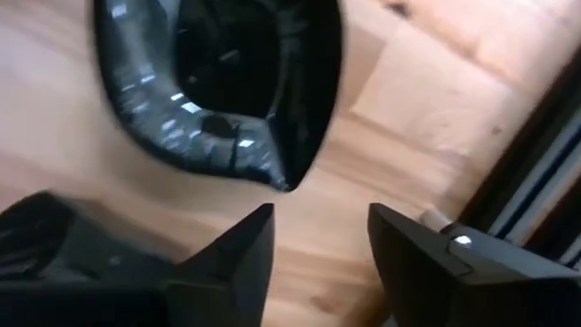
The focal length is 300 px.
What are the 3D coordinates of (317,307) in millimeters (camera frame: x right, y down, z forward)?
(17, 89, 183)

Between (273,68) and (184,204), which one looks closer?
(273,68)

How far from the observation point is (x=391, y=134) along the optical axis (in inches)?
5.92

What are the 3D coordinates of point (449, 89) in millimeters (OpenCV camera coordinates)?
(79, -37, 146)

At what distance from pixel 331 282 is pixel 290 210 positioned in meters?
0.056

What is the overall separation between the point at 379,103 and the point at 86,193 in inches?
5.80

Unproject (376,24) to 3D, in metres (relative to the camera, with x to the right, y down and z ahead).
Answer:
(0.038, -0.062, 0.131)

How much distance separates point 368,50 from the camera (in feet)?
0.440

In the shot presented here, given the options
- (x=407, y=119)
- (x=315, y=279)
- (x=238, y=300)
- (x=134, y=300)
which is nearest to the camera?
(x=134, y=300)

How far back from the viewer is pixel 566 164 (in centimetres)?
16.1

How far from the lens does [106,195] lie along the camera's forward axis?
144 mm

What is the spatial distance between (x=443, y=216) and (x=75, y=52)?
0.651 feet

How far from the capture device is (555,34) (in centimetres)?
14.1

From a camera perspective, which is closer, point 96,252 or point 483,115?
point 96,252

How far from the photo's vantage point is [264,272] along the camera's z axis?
0.086m

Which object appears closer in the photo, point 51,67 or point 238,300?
point 238,300

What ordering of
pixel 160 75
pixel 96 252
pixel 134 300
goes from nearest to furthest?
pixel 134 300 < pixel 160 75 < pixel 96 252

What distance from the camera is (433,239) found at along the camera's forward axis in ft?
0.240

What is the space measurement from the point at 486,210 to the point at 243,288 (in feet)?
0.542

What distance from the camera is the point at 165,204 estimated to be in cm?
14.9

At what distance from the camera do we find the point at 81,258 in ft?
0.397

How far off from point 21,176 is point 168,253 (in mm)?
74

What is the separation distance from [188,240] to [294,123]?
87 millimetres
